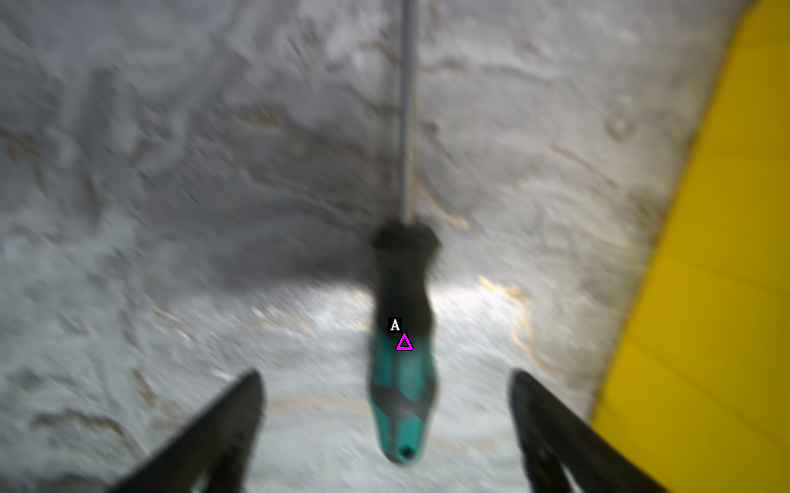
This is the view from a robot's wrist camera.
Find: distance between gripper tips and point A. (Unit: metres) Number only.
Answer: 0.023
